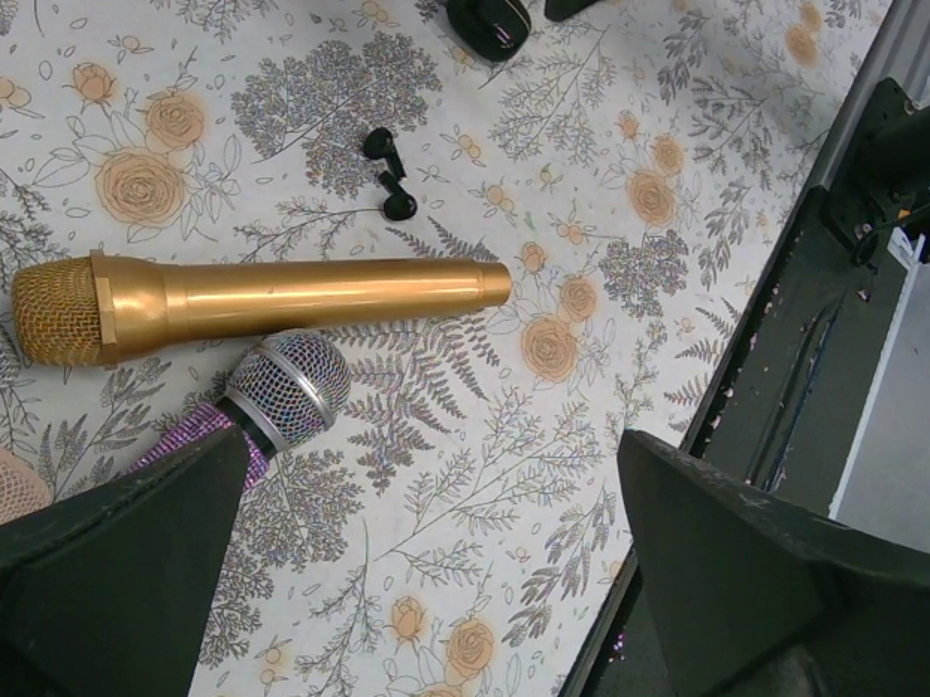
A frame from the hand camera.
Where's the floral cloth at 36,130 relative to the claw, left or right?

It's left for the floral cloth at 36,130.

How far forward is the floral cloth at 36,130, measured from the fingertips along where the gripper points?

7.4 in from the fingertips.

